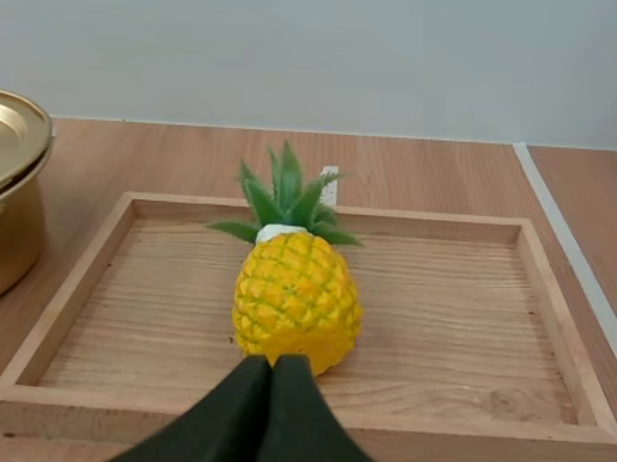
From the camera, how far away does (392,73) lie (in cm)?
44.4

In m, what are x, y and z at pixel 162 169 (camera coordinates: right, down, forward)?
(-0.112, -0.048, 0.424)

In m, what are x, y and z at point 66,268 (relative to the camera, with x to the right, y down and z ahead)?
(-0.142, 0.022, 0.327)

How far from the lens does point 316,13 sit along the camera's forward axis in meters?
0.420

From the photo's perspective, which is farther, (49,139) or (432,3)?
(432,3)

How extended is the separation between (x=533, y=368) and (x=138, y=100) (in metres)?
0.380

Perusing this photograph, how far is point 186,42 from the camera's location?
44.2cm

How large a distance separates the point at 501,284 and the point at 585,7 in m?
0.241

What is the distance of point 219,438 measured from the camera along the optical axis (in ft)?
0.251

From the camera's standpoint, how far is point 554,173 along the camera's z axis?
16.94 inches

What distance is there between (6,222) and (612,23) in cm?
43.5

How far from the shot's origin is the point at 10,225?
0.287 metres

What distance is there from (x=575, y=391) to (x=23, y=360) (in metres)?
0.246

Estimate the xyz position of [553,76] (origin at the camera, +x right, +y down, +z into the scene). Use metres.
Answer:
(0.200, -0.127, 0.433)

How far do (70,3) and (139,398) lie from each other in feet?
1.112

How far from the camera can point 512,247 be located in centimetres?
33.7

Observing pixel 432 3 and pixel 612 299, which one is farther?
pixel 432 3

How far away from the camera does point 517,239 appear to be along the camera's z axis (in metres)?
0.334

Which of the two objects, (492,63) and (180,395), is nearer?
(180,395)

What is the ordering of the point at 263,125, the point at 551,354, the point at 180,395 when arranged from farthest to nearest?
the point at 263,125
the point at 551,354
the point at 180,395

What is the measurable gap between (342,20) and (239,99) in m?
0.109

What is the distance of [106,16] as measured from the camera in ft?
1.425

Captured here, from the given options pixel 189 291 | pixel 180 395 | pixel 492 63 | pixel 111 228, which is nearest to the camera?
pixel 180 395
